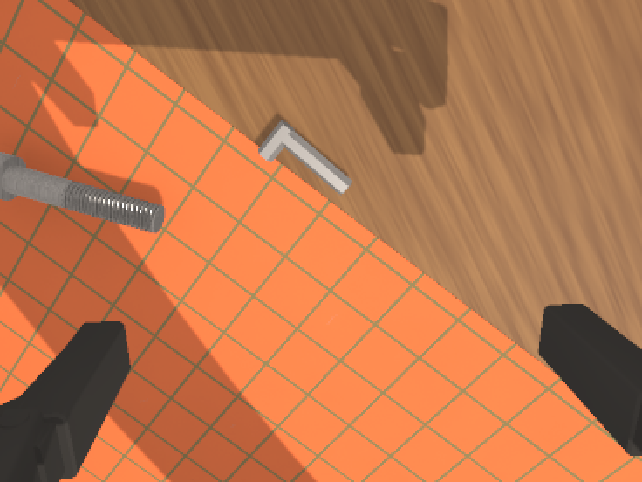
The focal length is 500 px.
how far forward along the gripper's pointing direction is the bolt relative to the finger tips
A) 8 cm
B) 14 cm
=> A
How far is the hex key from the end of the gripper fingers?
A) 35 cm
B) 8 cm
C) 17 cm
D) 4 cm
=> B
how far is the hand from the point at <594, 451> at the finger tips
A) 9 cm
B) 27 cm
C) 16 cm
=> C
